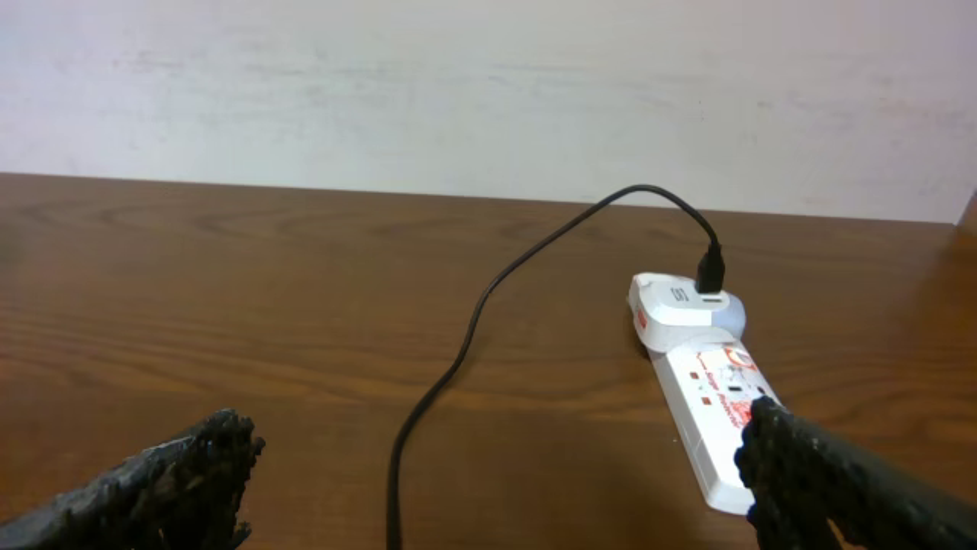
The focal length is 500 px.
### What is the lateral distance, with direction, from the gripper tips to the white adapter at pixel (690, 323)? Round it. Tell me briefly.
14 cm right, more or less.

